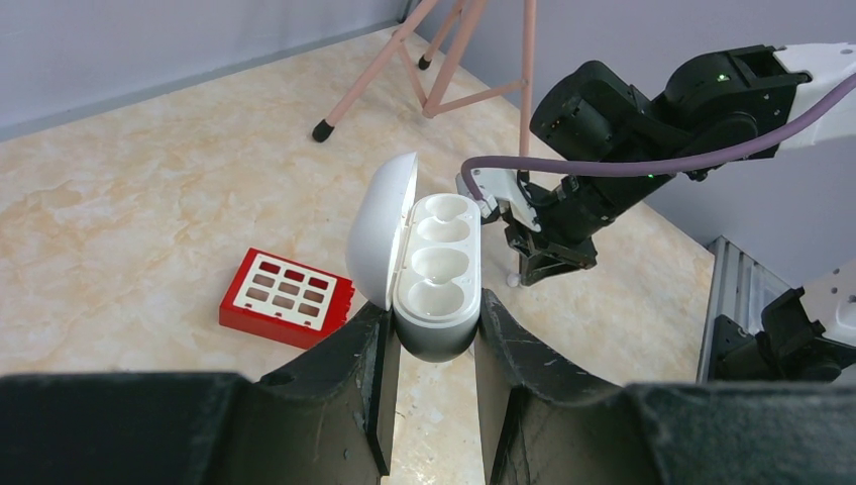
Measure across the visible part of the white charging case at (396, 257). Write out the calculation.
True size ≈ 3.8 cm
Edges: (346, 257), (479, 257)
Size in the image = 479 - 346 = 133 px
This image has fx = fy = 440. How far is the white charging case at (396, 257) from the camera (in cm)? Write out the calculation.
Depth = focal length * true size / size in the image = 440 * 3.8 / 133 = 12.6 cm
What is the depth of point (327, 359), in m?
0.087
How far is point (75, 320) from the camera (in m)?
0.330
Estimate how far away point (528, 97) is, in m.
0.562
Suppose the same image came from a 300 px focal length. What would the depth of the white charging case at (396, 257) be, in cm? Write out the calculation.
Depth = focal length * true size / size in the image = 300 * 3.8 / 133 = 8.6 cm
